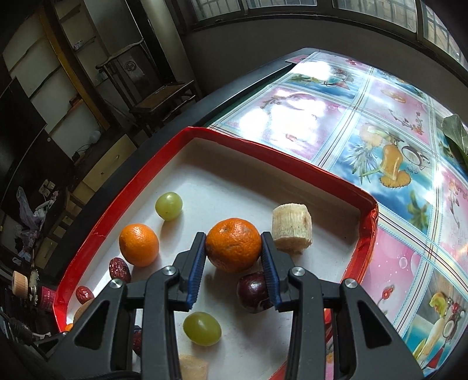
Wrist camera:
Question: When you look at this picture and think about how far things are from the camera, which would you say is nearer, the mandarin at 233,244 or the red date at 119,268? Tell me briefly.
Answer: The mandarin, by the look of it.

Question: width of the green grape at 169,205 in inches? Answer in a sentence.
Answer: I'd put it at 1.0 inches.

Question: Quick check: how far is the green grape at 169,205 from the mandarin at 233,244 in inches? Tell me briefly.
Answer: Around 2.9 inches, point to point.

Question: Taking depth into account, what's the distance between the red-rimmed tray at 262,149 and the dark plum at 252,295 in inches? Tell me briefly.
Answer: About 4.3 inches apart.

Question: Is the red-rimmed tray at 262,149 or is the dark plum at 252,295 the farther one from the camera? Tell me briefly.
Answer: The red-rimmed tray, by depth.

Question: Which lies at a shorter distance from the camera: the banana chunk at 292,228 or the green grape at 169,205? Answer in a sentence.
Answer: The banana chunk is the nearer one.

